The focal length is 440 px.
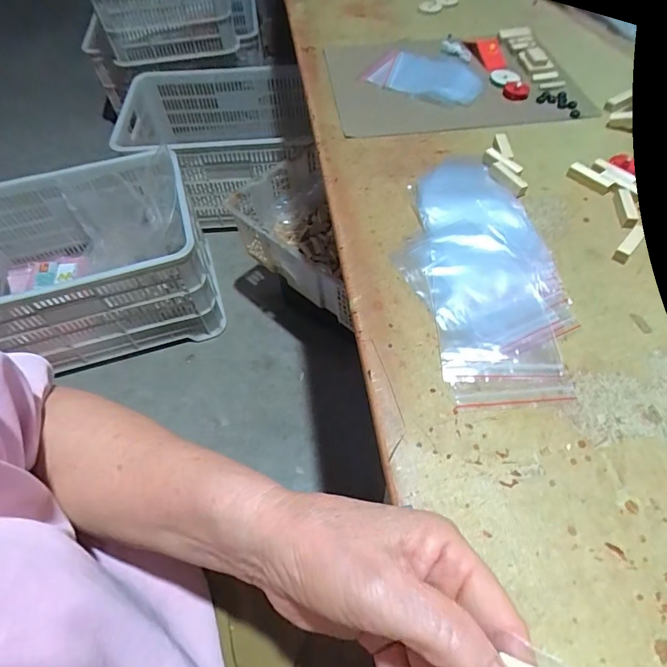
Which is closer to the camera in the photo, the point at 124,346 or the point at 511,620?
the point at 511,620

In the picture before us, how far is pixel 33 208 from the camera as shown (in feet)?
3.926

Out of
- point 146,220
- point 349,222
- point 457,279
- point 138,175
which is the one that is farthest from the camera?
point 138,175

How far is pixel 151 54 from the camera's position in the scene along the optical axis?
6.080 feet

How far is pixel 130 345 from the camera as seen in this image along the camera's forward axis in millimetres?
1181

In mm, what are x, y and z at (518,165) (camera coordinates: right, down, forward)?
(181, -164, 432)

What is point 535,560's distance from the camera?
243 mm

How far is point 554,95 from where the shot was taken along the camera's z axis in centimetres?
50.6

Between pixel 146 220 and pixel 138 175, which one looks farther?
pixel 138 175

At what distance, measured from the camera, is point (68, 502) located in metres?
0.268

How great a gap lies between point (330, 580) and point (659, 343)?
0.292 metres

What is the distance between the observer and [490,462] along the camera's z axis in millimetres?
273

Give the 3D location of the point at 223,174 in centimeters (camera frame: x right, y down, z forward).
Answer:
(-34.2, -49.2, 136.7)

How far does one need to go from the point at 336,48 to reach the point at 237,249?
2.970ft

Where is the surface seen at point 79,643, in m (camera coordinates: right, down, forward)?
(-0.114, 0.139, 0.198)

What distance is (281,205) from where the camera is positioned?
116.0cm

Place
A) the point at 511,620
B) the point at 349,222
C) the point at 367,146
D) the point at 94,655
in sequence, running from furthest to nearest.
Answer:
the point at 367,146, the point at 349,222, the point at 94,655, the point at 511,620

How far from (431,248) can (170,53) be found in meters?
1.838

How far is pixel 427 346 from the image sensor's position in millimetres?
321

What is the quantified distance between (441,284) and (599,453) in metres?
0.157

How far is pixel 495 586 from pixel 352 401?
3.012 feet

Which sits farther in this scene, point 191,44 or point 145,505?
point 191,44

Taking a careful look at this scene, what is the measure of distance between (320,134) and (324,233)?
0.613 m
